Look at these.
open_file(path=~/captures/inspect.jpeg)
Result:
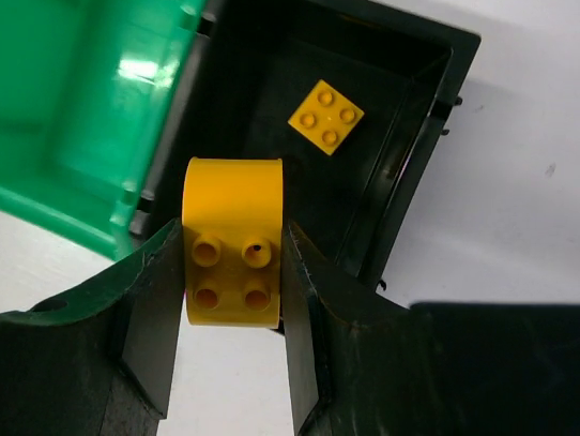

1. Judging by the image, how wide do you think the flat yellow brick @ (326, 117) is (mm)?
Best guess: 31 millimetres.
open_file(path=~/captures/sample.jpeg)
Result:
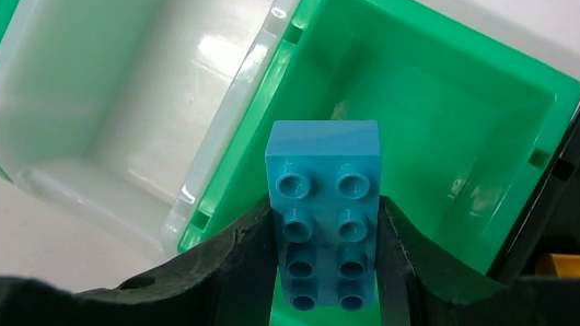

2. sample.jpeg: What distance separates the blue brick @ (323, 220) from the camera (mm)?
Maybe 125 millimetres.
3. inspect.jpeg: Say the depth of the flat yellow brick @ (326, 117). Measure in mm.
Looks like 242 millimetres.
